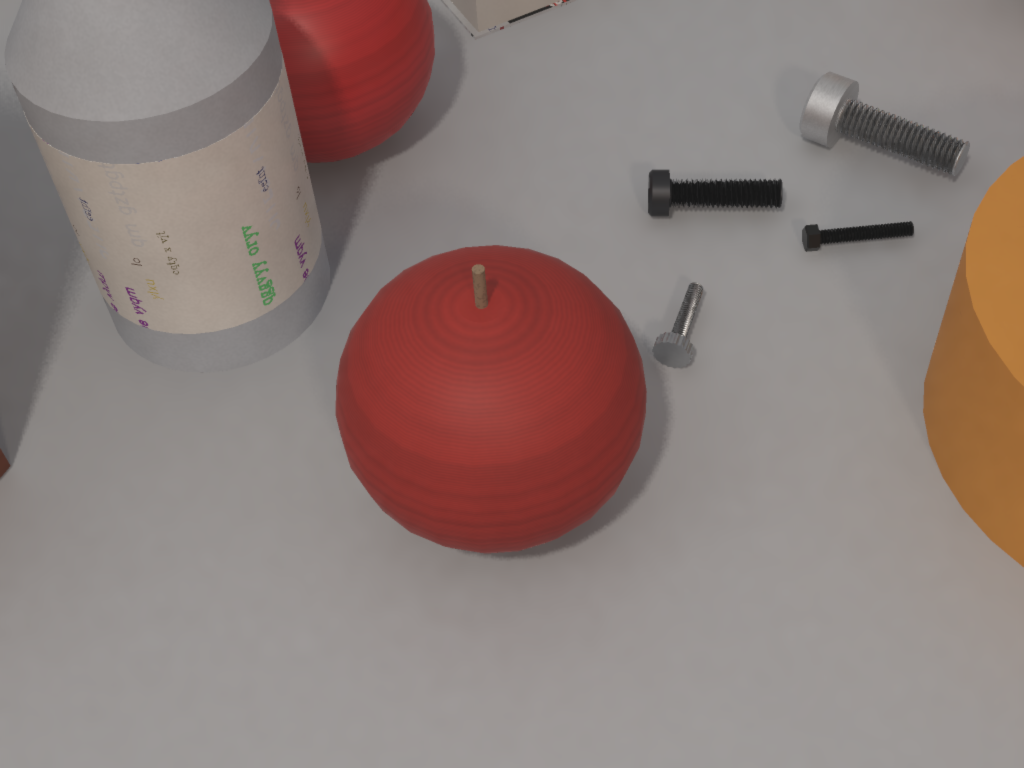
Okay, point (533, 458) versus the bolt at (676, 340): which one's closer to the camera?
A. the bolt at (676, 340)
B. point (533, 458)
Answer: B
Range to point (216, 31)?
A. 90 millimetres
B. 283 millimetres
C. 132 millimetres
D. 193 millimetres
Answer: B
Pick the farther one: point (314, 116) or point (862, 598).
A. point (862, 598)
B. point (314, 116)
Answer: B
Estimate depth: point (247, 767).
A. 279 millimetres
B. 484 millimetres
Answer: A
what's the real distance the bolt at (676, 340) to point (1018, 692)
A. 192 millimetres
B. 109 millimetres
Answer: B
